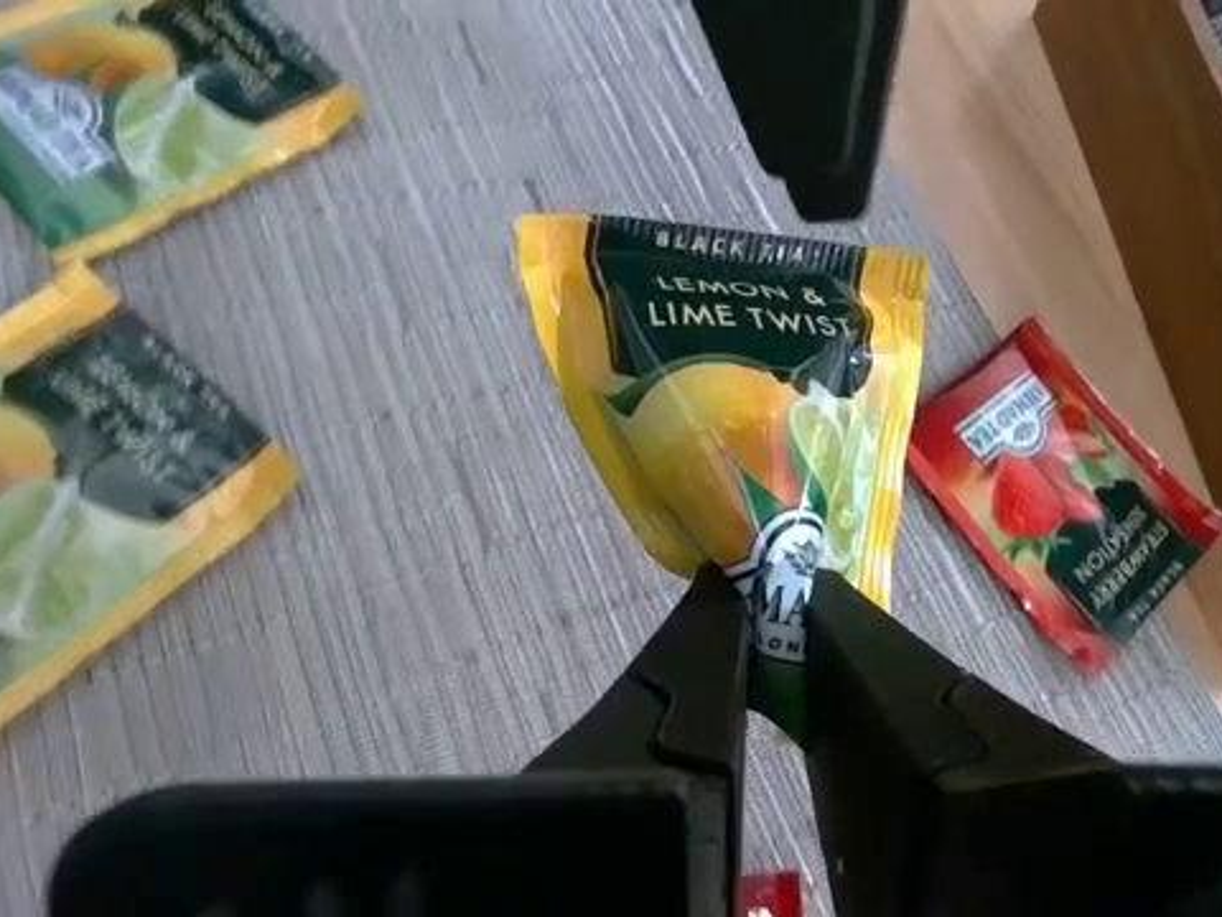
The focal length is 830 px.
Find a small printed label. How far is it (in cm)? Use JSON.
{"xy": [49, 110], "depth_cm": 17.6}
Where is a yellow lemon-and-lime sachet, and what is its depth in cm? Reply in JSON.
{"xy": [77, 472], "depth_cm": 14.9}
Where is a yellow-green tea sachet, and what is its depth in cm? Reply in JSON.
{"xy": [115, 103], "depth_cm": 18.1}
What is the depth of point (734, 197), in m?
0.223
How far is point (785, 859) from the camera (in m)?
0.157
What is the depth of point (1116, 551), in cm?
20.5
